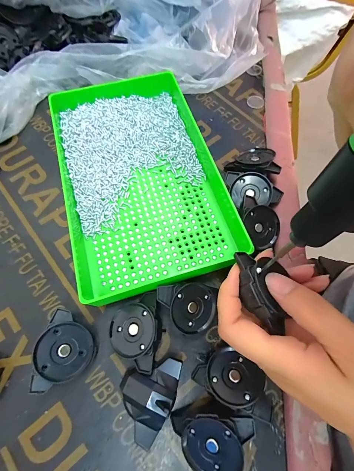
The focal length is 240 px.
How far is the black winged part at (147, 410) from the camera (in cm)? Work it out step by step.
Endpoints: (166, 359), (148, 450)
Real size ≈ 7.2 cm
Size in the image = √((166 - 148)² + (450 - 359)²) = 93 px
Depth = focal length · real size / size in the image = 240 · 7.2 / 93 = 18.6 cm
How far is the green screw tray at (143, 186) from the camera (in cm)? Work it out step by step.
Endpoints: (127, 79), (167, 284)
Real size ≈ 22.7 cm
Size in the image = √((167 - 127)² + (284 - 79)²) = 209 px
Depth = focal length · real size / size in the image = 240 · 22.7 / 209 = 26.1 cm
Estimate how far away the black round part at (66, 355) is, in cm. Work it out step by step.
Endpoints: (73, 319), (30, 392)
Real size ≈ 7.0 cm
Size in the image = √((73 - 30)² + (392 - 319)²) = 85 px
Depth = focal length · real size / size in the image = 240 · 7.0 / 85 = 19.8 cm
